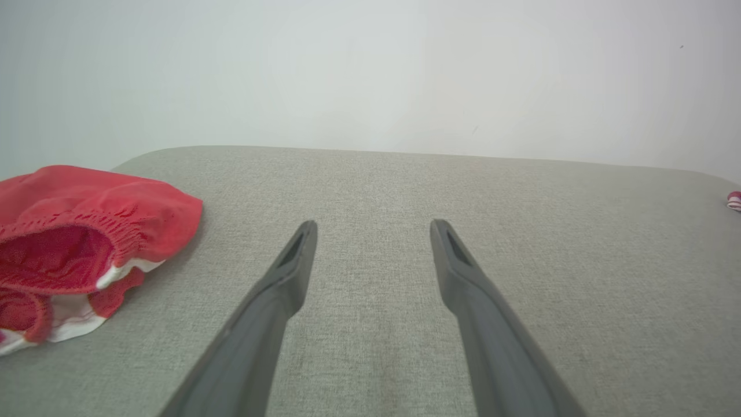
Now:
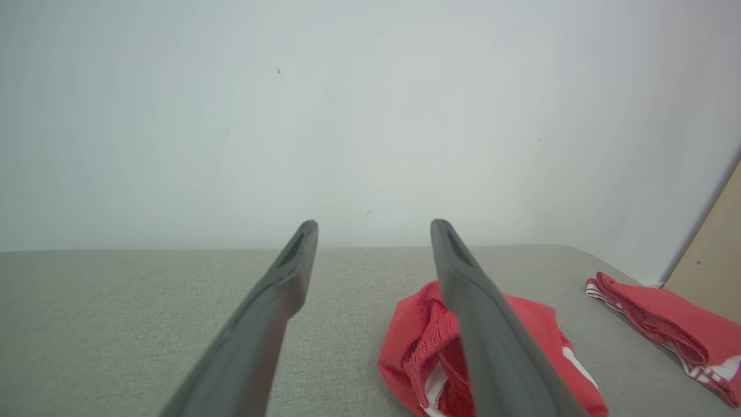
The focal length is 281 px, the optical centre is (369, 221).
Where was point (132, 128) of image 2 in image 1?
[276, 43]
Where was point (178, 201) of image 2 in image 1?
[310, 114]
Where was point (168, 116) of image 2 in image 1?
[305, 30]
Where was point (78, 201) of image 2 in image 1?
[235, 113]
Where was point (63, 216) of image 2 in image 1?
[223, 127]
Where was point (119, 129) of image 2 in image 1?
[266, 45]
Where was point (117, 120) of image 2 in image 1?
[265, 37]
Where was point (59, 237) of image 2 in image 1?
[220, 145]
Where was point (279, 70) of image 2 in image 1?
out of view
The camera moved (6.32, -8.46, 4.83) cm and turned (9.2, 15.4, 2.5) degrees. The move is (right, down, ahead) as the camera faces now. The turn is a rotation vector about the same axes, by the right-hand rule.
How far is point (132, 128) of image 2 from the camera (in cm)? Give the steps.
Same point in image 1: (276, 43)
Lens distortion: too large to triangulate
Depth by eye ~ 43.2 cm
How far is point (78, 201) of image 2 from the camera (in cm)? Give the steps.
Same point in image 1: (235, 113)
Lens distortion: too large to triangulate
Depth by eye ~ 44.8 cm
